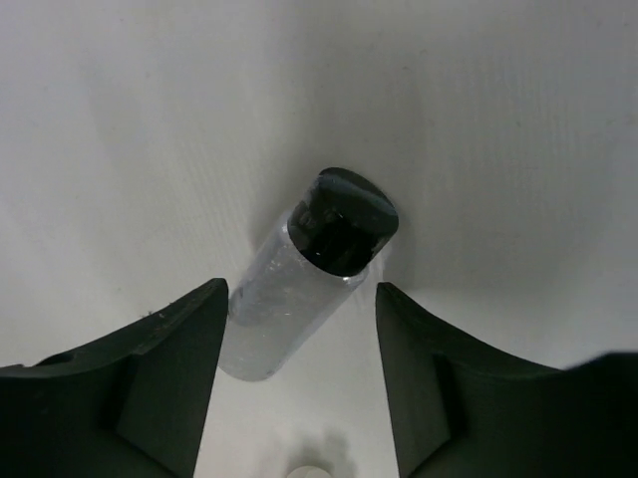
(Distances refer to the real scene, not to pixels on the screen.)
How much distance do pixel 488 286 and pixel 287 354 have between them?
0.081m

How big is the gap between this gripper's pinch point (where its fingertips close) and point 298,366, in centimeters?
6.1

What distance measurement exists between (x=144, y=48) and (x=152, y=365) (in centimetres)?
11.1

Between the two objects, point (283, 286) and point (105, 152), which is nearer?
point (283, 286)

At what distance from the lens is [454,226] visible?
131mm

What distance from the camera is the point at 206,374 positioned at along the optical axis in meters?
0.123

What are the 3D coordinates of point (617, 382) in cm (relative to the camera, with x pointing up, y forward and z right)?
(-1.3, 3.5, 2.8)

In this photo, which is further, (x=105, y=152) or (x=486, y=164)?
(x=105, y=152)

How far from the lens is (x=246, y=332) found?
0.146 m

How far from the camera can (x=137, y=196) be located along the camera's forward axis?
17.1cm

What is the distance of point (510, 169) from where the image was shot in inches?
4.59

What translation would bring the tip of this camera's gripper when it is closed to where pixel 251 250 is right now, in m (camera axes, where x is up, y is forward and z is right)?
(0.015, 0.015, -0.021)

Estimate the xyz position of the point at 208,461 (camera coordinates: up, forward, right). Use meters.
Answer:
(-0.154, 0.274, -0.076)

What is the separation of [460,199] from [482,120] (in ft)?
0.083

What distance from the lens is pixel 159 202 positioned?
0.552 ft

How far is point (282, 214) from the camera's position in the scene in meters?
0.149

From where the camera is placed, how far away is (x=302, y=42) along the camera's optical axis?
0.118 m

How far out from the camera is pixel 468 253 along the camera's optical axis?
5.28 inches

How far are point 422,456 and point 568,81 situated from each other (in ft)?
0.332

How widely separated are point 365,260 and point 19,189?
0.605 feet

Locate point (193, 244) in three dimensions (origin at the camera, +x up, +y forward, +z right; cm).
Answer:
(0.0, 17.4, -5.4)

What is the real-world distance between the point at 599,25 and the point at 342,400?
0.174 m

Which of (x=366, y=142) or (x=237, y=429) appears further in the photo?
(x=237, y=429)

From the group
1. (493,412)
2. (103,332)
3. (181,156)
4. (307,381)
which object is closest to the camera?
(493,412)

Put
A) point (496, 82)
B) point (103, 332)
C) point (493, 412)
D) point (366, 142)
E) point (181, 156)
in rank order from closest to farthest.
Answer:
point (493, 412)
point (496, 82)
point (366, 142)
point (181, 156)
point (103, 332)

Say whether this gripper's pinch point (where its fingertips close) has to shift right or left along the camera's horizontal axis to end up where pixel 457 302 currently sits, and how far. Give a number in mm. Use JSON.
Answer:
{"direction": "right", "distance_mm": 59}

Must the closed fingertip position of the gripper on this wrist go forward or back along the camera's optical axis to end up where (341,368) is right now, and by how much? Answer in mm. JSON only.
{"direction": "forward", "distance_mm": 34}
